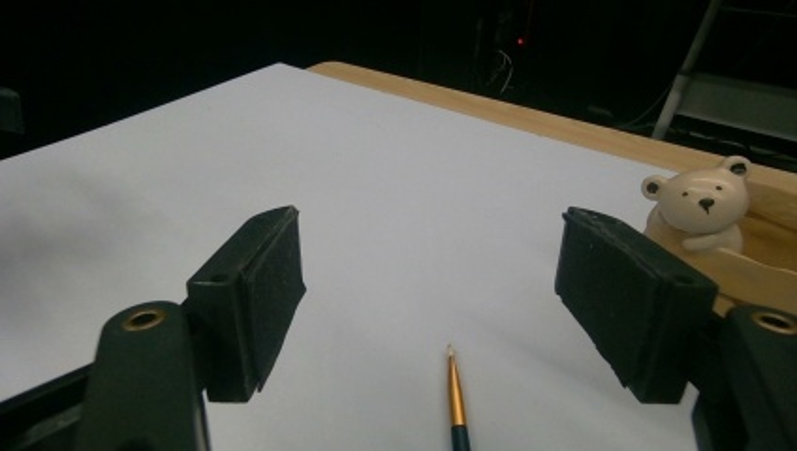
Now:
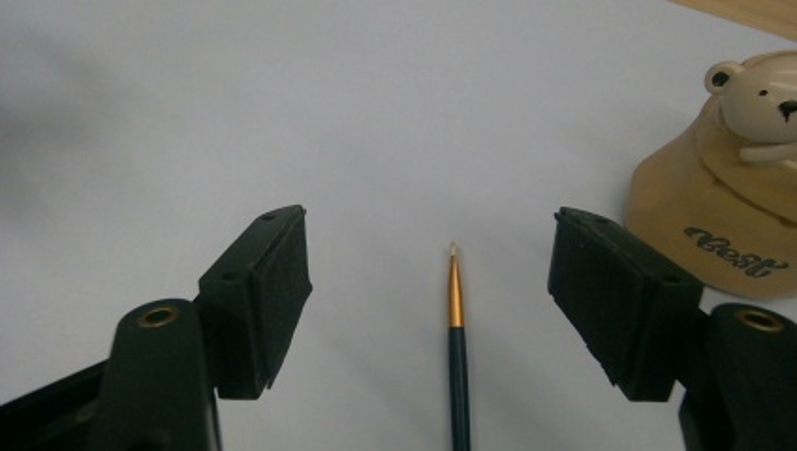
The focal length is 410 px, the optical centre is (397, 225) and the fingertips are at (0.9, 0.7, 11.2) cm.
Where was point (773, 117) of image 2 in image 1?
[698, 211]
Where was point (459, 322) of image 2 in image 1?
[461, 420]
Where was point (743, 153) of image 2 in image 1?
[686, 244]
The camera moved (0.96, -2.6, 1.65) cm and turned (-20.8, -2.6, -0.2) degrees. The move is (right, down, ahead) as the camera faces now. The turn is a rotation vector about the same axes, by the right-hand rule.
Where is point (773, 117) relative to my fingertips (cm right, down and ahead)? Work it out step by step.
In image 1: (698, 211)
Lens distortion: small
Corrected for the turn = (698, 211) rotated by (20.8, 2.6, 0.2) degrees = (756, 51)
Shift in y = 51 - 117 = -66 px
Pixels from centre = 51 - 225 = -174 px
Depth = (focal length * move down - pixels from centre * move ahead) / shift = (410 * (-2.6) - (-174) * 1.65) / (-66) = (-1066 - (-287.1)) / (-66) = -778.9 / (-66) = 11.8 cm
Right of the camera = (x - centre x) * depth / focal length = (773 - 397) * 11.8 / 410 = 10.8 cm
Down from the camera = (y - centre y) * depth / focal length = (117 - 225) * 11.8 / 410 = -3.1 cm
From the fingertips = (right, down, depth) - fingertips = (10.8, -3.1, 11.8) - (0.9, 0.7, 11.2) = (9.9, -3.8, 0.6) cm
Would the fingertips close on that exact spot? no
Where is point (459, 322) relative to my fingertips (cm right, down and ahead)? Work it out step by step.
In image 1: (461, 420)
Lens distortion: small
Corrected for the turn = (461, 420) rotated by (20.8, 2.6, 0.2) degrees = (473, 259)
Shift in y = 259 - 322 = -63 px
Pixels from centre = 259 - 225 = 34 px
Depth = (focal length * move down - pixels from centre * move ahead) / shift = (410 * (-2.6) - 34 * 1.65) / (-63) = (-1066 - 56.1) / (-63) = -1122.1 / (-63) = 17.8 cm
Right of the camera = (x - centre x) * depth / focal length = (459 - 397) * 17.8 / 410 = 2.7 cm
Down from the camera = (y - centre y) * depth / focal length = (322 - 225) * 17.8 / 410 = 4.2 cm
From the fingertips = (right, down, depth) - fingertips = (2.7, 4.2, 17.8) - (0.9, 0.7, 11.2) = (1.8, 3.5, 6.6) cm
Would the fingertips close on that exact spot? no
